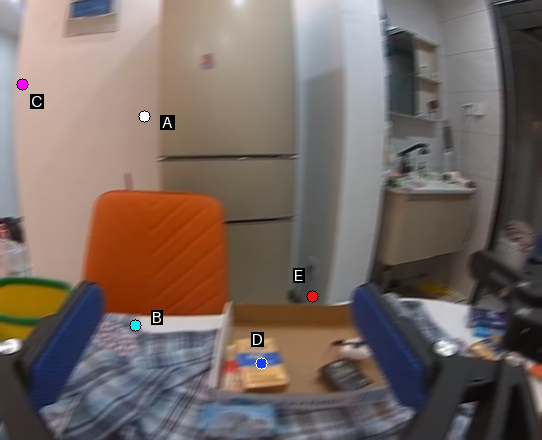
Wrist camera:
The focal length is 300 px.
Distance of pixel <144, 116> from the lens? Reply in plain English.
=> In camera coordinates, pixel <144, 116> has a depth of 134.8 centimetres.
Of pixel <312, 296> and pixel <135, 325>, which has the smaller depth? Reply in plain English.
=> From the camera's viewpoint, the closer of pixel <312, 296> and pixel <135, 325> is pixel <135, 325>.
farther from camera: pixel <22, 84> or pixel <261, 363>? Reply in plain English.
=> Comparing how far pixel <22, 84> and pixel <261, 363> are from the camera, the farther is pixel <22, 84>.
